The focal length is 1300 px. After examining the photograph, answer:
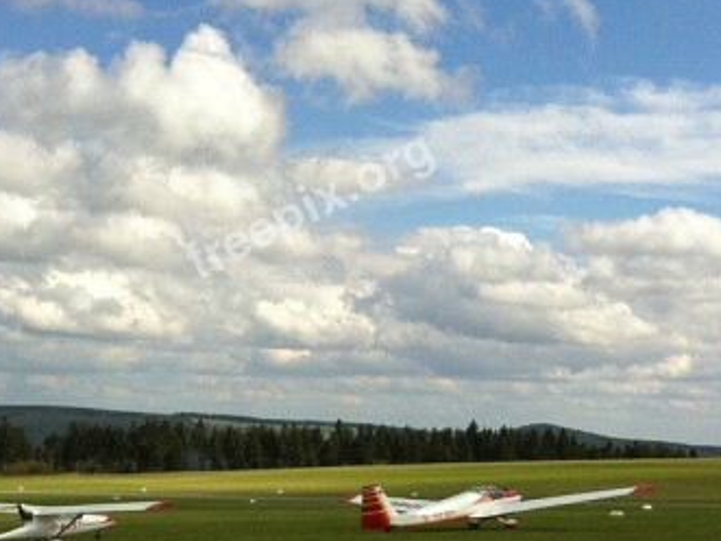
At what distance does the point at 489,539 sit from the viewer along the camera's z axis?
53.0 metres

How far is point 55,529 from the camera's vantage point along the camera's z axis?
5245 cm

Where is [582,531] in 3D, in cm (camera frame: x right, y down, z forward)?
(983, 1158, 5741)

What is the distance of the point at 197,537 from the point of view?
55.0 m

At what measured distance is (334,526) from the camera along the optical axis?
62858mm

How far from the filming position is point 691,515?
67.5 metres

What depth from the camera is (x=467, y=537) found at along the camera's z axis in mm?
54389

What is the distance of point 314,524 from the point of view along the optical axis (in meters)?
64.7

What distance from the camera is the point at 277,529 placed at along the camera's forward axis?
199 feet

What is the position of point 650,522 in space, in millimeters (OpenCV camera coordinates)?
(13996, 12224, 62705)

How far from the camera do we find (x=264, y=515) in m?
73.7
